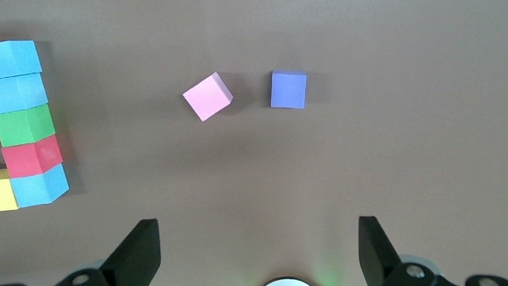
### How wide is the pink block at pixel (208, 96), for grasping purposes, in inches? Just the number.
2.7

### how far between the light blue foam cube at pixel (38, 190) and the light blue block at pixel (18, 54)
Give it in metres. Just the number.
0.248

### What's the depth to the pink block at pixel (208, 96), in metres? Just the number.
0.591

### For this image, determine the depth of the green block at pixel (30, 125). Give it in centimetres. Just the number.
59.8

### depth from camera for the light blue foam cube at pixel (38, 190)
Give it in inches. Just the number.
24.3

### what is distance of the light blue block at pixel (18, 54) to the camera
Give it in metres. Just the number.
0.589

